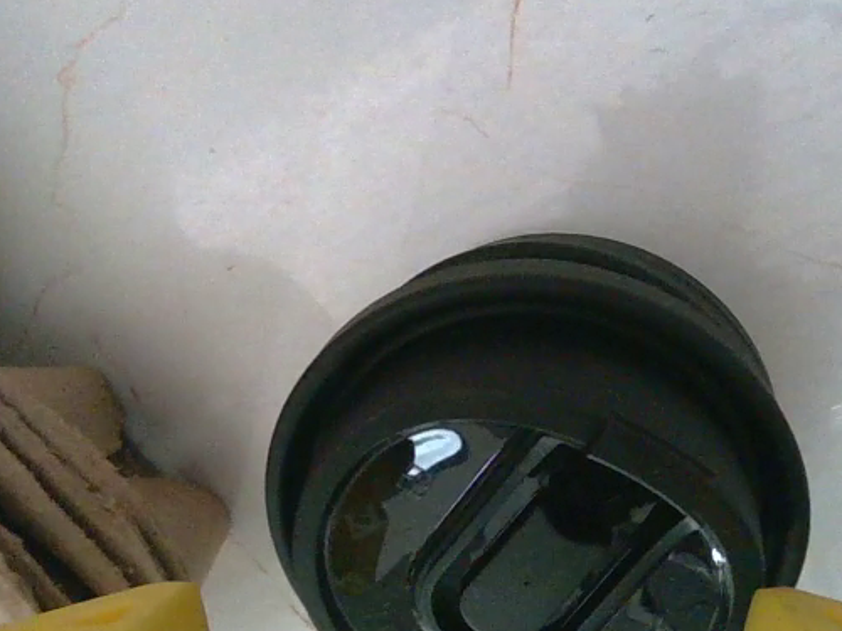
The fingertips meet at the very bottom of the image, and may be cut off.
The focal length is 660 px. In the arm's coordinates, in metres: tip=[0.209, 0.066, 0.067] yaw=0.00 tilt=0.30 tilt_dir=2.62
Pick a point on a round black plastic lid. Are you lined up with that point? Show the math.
Round black plastic lid: at (538, 482)
Going straight down, the gripper lands at: (489, 585)
Offset right in the picture ≈ 0.008 m
Offset up in the picture ≈ 0.020 m
Picture right, in the arm's axes = (cos(yaw), sin(yaw)) = (cos(0.00), sin(0.00)) = (1.000, 0.000)
Picture up, in the arm's axes = (-sin(yaw), cos(yaw)) = (0.000, 1.000)
Move = offset right × picture right + offset up × picture up = 0.008 × (1.000, 0.000) + 0.020 × (0.000, 1.000) = (0.008, 0.020) m
New position = tip + move = (0.209, 0.066) + (0.008, 0.020) = (0.217, 0.086) m
Length of the move = √(0.008² + 0.020²) = 0.022 m
Lined up (within 0.02 m)? 0.022 ≥ 0.02, so no
